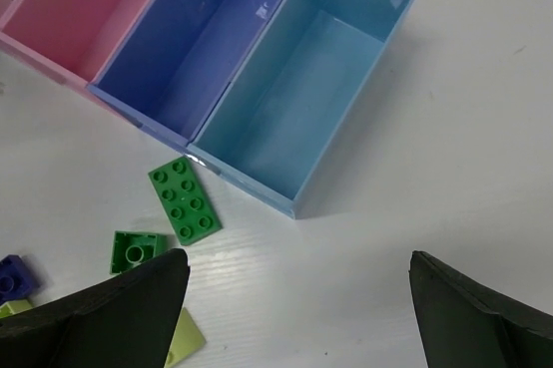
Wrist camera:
Sanity check: how long is the flat dark green brick really?
6.5 centimeters
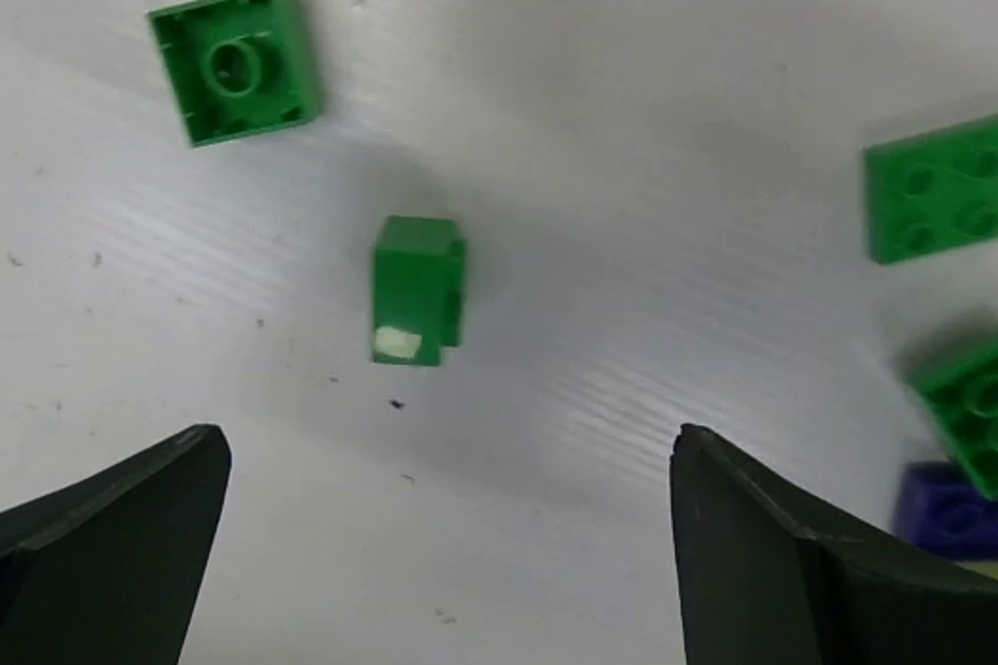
Sanity check: how long is the small green brick at <417, 291> really?
4.2 centimeters
